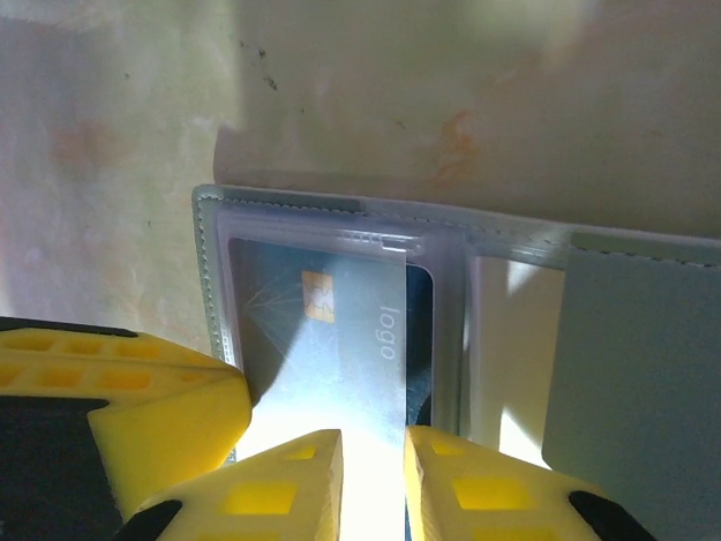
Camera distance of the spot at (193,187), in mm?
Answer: Depth: 136mm.
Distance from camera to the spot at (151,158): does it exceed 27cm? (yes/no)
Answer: No.
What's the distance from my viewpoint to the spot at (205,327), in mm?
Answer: 153mm, roughly.
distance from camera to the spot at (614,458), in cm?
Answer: Roughly 7.0cm from the viewpoint.
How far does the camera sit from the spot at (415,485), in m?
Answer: 0.080m or so.
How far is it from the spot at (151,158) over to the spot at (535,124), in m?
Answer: I'd say 0.122m.
